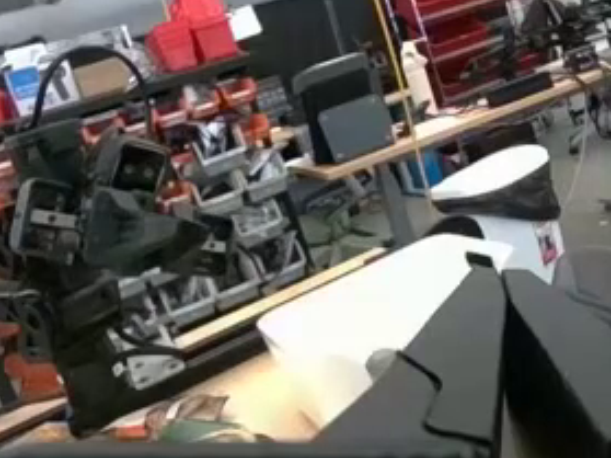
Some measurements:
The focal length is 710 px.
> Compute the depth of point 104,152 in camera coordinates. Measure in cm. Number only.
62.7
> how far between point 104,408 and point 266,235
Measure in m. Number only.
1.742
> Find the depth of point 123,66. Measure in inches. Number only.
93.4
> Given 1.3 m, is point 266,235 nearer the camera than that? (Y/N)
N
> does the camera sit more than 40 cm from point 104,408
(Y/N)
Y
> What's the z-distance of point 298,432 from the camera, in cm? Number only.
58.0
